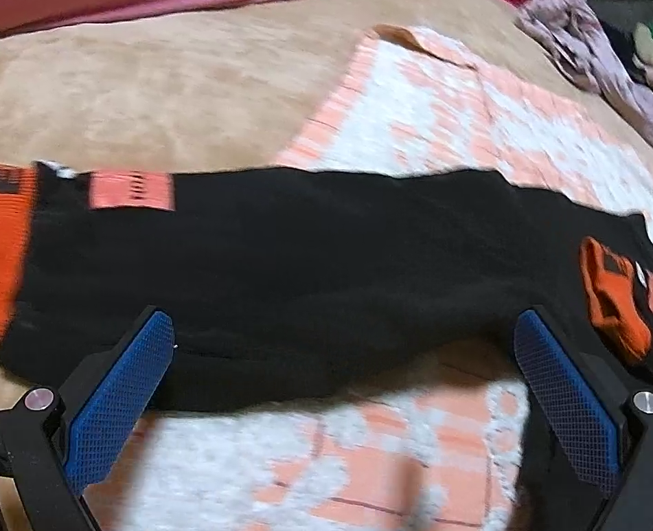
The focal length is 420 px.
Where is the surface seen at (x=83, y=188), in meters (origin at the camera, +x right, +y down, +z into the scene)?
(-0.117, -0.032, 0.176)

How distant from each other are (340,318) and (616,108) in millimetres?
932

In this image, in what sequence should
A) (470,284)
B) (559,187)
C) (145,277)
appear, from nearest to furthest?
(145,277) < (470,284) < (559,187)

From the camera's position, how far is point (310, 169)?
0.248 meters

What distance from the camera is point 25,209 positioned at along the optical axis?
0.143 metres

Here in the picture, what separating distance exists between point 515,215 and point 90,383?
0.841ft

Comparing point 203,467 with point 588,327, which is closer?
point 203,467

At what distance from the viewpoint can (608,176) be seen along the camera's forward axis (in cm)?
43.3

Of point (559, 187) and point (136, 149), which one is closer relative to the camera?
point (136, 149)

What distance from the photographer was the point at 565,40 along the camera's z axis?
754mm

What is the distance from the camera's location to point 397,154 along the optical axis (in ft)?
0.940

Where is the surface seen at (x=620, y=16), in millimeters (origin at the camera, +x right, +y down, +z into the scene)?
(1405, -1110, 1373)

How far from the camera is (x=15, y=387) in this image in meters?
0.119

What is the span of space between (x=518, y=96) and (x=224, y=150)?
17.27 inches

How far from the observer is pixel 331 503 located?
5.43 inches

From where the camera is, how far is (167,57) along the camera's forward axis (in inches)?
11.08

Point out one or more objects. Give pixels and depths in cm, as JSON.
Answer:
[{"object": "peach-and-white mat", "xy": [445, 117], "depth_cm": 35.8}, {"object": "beige bed", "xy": [68, 103], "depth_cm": 21.9}, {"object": "black sweatshirt", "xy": [315, 268], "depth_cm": 19.1}]

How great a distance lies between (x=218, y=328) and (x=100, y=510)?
0.275 ft
